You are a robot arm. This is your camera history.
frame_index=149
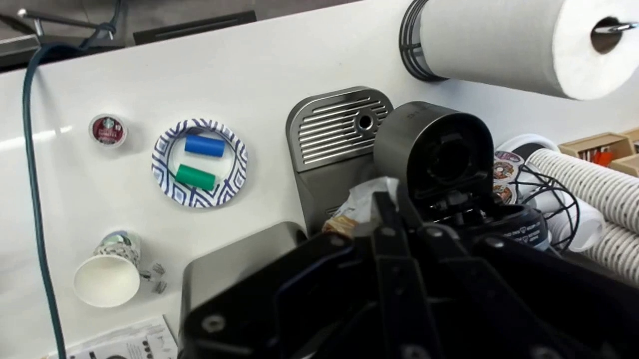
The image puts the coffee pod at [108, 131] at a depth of 53.7 centimetres.
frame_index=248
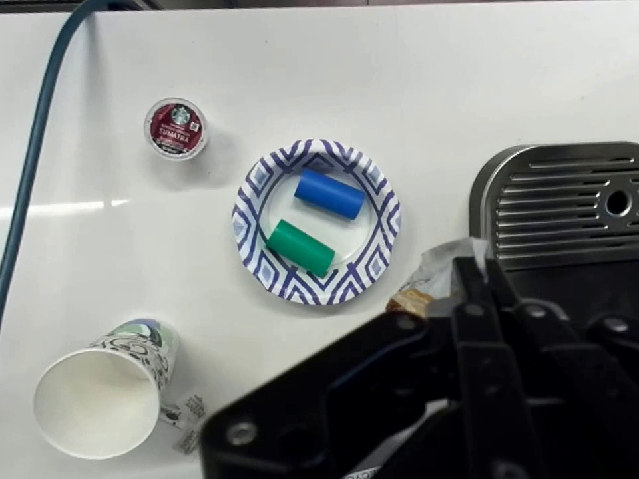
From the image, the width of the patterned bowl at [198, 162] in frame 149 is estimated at 14.8 centimetres.
